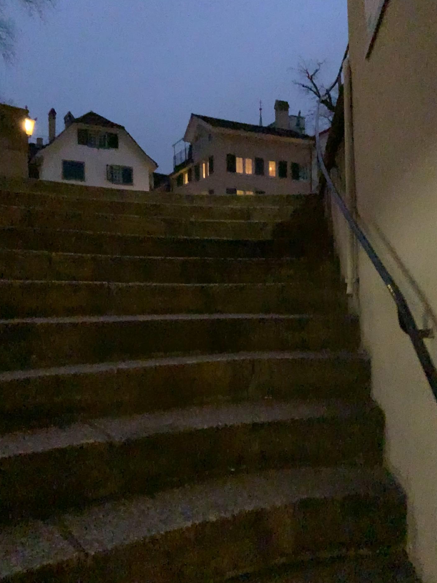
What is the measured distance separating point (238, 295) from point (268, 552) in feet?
4.93

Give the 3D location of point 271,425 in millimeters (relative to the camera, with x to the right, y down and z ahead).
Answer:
(194, 493, 1859)

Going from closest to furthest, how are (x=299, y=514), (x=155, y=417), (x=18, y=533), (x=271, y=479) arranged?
(x=18, y=533), (x=299, y=514), (x=271, y=479), (x=155, y=417)

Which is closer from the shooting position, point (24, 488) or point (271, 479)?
point (24, 488)

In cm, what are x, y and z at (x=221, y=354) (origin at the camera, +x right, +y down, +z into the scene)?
(1, 28, 222)

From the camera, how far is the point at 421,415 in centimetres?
137

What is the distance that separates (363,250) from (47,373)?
143 cm

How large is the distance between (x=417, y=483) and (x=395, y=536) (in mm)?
243

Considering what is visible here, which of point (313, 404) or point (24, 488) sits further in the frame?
point (313, 404)

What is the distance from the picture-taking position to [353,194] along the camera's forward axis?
2.33 metres

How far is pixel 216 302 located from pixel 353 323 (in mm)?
712

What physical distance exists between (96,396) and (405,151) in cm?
135

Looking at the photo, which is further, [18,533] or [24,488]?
[24,488]

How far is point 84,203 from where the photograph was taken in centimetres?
359

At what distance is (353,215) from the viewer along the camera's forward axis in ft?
7.71

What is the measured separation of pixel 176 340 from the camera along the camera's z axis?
2.33 m

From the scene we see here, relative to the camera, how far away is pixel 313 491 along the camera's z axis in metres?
1.55

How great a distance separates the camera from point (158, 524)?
1.32 m

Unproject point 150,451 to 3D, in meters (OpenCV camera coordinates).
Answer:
(-0.22, 0.52, 1.65)

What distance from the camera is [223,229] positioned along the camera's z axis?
11.7 feet

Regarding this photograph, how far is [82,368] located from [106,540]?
0.81 m

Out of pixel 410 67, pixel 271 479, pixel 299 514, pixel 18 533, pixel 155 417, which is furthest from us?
pixel 155 417

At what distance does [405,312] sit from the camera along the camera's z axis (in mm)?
1288
